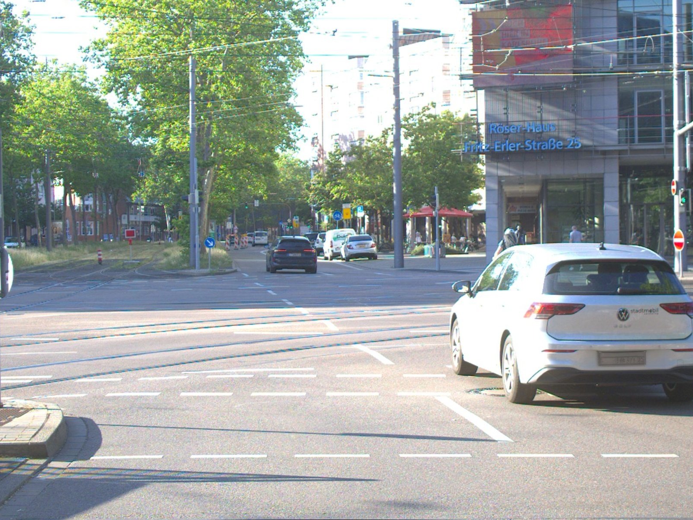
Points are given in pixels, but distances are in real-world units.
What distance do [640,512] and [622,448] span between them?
2692 mm

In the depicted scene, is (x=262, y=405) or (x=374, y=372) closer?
(x=262, y=405)

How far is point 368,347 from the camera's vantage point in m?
20.3

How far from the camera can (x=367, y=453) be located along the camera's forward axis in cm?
1054

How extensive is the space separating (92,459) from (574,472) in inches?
132

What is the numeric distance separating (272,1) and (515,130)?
12860 mm

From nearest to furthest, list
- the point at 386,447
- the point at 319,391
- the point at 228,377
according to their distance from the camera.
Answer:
the point at 386,447
the point at 319,391
the point at 228,377

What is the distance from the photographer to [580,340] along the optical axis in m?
12.6

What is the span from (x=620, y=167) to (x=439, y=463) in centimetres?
5413

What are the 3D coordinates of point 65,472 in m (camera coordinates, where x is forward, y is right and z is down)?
(9.75, -1.85, 1.39)

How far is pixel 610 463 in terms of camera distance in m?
10.2

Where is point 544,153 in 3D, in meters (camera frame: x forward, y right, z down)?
(64.03, 8.53, -4.56)

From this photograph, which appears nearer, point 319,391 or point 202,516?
point 202,516

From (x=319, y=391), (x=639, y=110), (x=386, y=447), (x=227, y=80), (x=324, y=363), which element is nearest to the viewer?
(x=386, y=447)

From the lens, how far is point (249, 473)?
9.61 metres

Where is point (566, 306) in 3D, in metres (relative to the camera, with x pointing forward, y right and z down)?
(12.59, 1.86, 0.39)

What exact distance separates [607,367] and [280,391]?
11.9 feet

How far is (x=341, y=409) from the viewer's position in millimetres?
13147

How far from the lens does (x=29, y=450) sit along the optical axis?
10143 mm

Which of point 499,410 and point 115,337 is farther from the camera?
point 115,337

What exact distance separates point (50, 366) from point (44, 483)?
9060 mm

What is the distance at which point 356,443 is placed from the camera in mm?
11035

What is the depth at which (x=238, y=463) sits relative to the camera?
10023 mm
